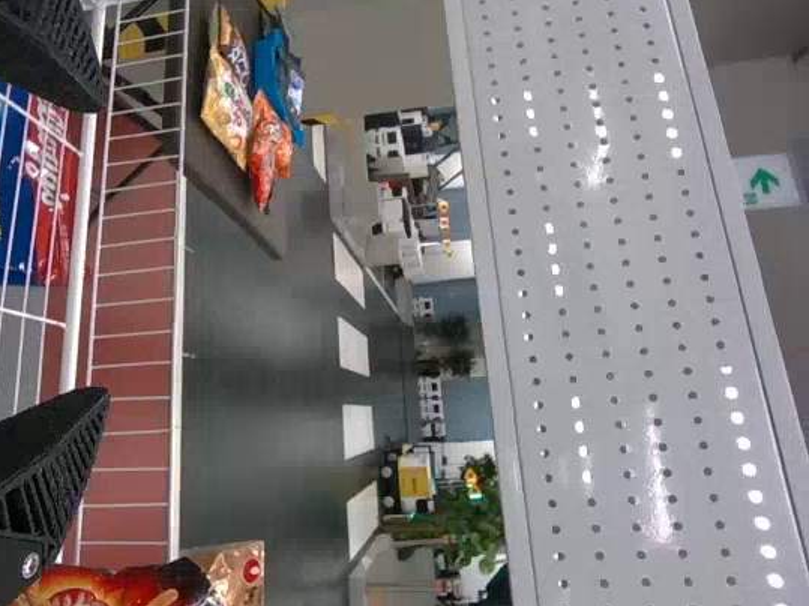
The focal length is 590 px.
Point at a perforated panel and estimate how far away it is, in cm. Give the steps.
Location: (631, 251)
Endpoints: (479, 276), (752, 244)
Size in the image = sqrt((752 - 479)**2 + (276 - 244)**2) = 275 px
True size ~ 18.8 cm
Distance = focal length * true size / size in the image = 590 * 18.8 / 275 = 40.3 cm
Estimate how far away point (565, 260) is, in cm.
43.4
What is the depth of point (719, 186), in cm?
42.4
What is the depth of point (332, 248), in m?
5.851
